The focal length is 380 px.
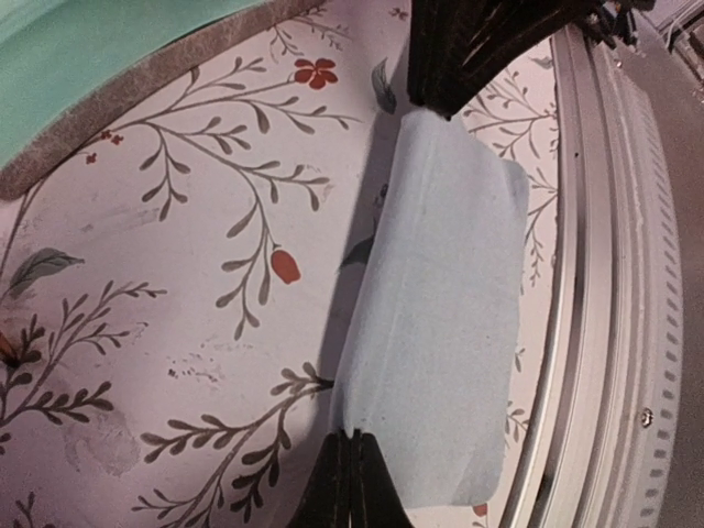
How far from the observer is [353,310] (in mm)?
110

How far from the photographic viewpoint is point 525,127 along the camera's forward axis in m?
0.162

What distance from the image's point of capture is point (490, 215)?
0.134m

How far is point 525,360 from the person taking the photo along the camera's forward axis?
12.5 centimetres

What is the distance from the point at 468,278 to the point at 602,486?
0.120 metres

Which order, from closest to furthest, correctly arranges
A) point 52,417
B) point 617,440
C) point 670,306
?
point 52,417 → point 617,440 → point 670,306

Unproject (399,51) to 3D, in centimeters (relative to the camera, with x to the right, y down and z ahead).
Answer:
(2.3, -9.3, 15.0)

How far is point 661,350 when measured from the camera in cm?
15.3

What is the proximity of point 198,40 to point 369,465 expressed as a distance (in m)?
0.135

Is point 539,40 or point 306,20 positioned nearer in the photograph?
point 539,40

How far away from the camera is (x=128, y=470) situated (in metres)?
0.078

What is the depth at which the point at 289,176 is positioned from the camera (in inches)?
4.57

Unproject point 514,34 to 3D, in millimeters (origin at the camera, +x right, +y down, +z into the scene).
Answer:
(55, -75, 102)

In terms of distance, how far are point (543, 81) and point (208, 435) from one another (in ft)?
0.768

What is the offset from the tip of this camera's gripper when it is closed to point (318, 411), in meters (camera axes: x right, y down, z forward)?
(-0.009, -0.009, 0.005)

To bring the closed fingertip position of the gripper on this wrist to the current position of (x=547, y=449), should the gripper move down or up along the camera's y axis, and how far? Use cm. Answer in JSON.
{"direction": "down", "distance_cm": 2.1}

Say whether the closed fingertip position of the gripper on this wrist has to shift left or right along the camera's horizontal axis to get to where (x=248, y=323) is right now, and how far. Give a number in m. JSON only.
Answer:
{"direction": "left", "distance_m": 0.028}

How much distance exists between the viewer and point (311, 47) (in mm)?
135

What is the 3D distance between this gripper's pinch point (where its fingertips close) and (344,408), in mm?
11

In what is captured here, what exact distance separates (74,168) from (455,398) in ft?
0.466

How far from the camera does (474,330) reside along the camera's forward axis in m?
0.119

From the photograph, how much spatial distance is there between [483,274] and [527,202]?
4.5 centimetres

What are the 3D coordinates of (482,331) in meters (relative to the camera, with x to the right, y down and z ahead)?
(0.045, 0.025, 0.120)

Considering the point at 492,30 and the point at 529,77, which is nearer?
the point at 492,30

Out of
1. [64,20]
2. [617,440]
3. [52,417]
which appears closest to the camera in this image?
[52,417]

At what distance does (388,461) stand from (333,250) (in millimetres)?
66
